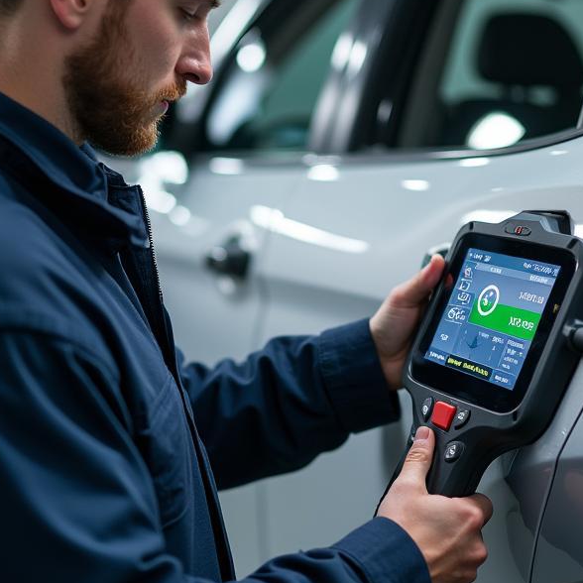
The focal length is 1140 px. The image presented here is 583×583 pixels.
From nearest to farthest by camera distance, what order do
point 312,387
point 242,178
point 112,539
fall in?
point 112,539
point 312,387
point 242,178

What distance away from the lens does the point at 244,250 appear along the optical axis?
1962 mm

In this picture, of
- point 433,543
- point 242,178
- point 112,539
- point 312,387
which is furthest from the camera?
point 242,178

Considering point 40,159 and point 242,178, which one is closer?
point 40,159

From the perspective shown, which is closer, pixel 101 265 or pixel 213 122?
pixel 101 265

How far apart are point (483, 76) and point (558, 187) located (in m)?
1.19

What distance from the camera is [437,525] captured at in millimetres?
1128

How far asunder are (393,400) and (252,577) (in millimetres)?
439

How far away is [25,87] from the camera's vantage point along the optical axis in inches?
43.7

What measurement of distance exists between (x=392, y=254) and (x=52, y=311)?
671 millimetres

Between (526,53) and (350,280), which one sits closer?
(350,280)

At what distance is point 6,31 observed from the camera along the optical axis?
111 cm

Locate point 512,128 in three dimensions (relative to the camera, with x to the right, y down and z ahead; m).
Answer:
(0.40, -0.29, 2.06)

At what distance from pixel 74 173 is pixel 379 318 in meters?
0.50

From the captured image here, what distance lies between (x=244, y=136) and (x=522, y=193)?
144 cm

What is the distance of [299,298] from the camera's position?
1768mm

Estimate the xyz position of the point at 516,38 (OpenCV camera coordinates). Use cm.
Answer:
(45, -51, 230)

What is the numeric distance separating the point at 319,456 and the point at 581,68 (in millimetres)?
1090

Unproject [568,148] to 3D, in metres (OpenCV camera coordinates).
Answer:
(0.32, -0.16, 1.31)

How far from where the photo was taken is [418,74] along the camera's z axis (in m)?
2.04

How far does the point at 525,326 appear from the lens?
3.88 ft

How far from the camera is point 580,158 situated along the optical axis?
49.8 inches

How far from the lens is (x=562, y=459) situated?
1.12 meters
